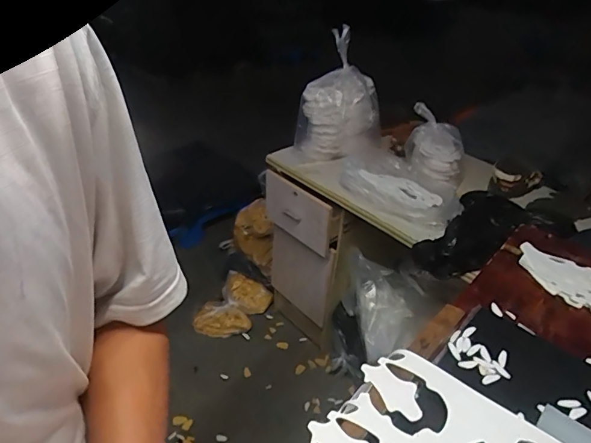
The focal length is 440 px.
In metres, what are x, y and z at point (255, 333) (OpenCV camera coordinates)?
(-0.164, 0.460, 1.819)

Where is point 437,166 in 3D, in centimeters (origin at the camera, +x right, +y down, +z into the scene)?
(41.8, -16.2, 131.1)

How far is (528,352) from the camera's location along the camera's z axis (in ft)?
2.225

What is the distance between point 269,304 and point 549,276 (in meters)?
1.246

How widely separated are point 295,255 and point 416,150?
58.0cm

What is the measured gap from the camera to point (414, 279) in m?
1.406

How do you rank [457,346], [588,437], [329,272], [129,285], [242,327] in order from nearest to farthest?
[129,285]
[588,437]
[457,346]
[329,272]
[242,327]

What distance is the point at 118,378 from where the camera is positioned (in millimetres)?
366

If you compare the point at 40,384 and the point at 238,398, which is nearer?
the point at 40,384

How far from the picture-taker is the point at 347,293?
4.962 feet

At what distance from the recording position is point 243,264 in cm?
198.3

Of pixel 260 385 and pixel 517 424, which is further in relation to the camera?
pixel 260 385

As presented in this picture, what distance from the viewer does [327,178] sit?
1357mm

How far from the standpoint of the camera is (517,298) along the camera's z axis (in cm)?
77.0

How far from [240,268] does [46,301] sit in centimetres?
175.3

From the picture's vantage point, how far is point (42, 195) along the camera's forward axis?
244 millimetres

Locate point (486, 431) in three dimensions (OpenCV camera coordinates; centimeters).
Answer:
(23.2, 25.5, 54.0)

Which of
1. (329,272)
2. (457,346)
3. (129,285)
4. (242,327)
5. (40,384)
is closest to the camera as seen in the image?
(40,384)

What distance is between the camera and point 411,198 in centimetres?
121.4

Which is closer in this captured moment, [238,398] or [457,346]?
[457,346]

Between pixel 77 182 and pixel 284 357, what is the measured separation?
1565 mm

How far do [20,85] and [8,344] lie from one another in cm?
13.2

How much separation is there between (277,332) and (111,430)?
4.935ft
